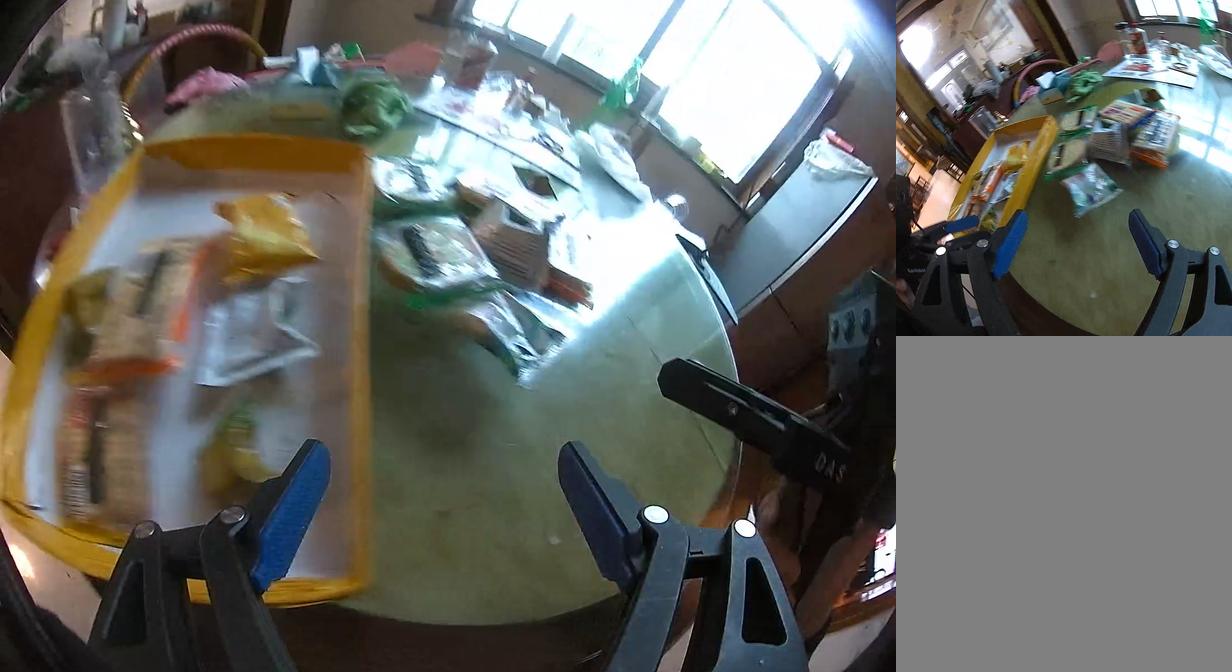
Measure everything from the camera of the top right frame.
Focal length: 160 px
The depth of the striped cracker pack at column 1154, row 137 is 8.6 inches.
Of the table at column 1131, row 258 and the green cloth at column 1084, row 83, the one in front from the camera's view is the table.
In this image, the depth of the tissue box at column 1050, row 90 is roughly 18.1 inches.
